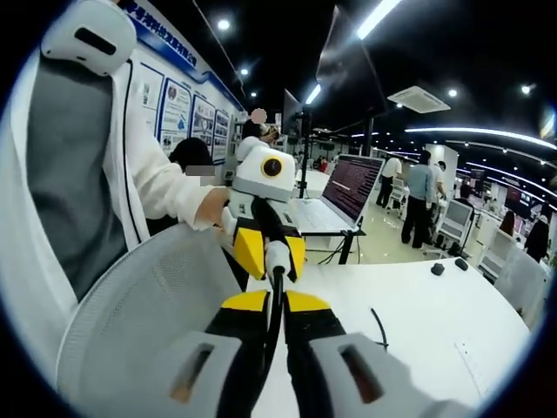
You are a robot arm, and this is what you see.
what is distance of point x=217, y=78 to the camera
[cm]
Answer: Approx. 239.7 cm.
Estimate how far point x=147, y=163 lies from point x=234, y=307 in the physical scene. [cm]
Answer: Approx. 32.8 cm.
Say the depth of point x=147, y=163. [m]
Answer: Approx. 0.275 m.
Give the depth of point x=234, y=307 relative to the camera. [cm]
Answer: Approx. 8.1 cm.
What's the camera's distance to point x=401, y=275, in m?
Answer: Approx. 0.551 m.
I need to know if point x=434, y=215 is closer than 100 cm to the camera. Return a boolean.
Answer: False
